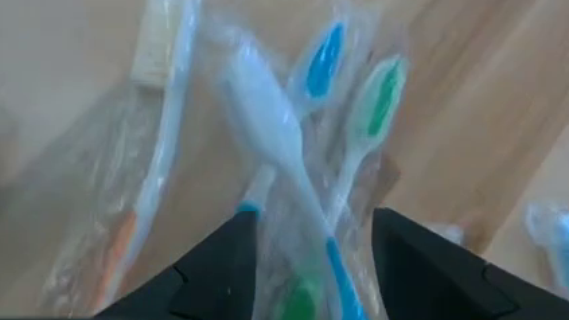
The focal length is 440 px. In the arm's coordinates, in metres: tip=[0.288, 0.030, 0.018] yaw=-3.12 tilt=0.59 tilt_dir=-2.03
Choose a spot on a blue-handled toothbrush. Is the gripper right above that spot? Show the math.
Blue-handled toothbrush: pixel (343, 301)
Going straight down, the gripper lands at: (288, 220)
Error right in the picture ≈ 0.016 m
Error up in the picture ≈ -0.024 m
Picture right, in the arm's axes = (cos(yaw), sin(yaw)) = (cos(-3.12), sin(-3.12)) = (-1.000, -0.022)
Picture up, in the arm's axes = (-sin(yaw), cos(yaw)) = (0.022, -1.000)
Move = error right × picture right + error up × picture up = 0.016 × (-1.000, -0.022) + (-0.024) × (0.022, -1.000) = (-0.017, 0.024) m
Target = tip + move = (0.288, 0.030) + (-0.017, 0.024) = (0.271, 0.054) m
Distance to move = √((-0.017)² + 0.024²) = 0.029 m
Lined up (within 0.02 m)? 0.029 ≥ 0.02, so no
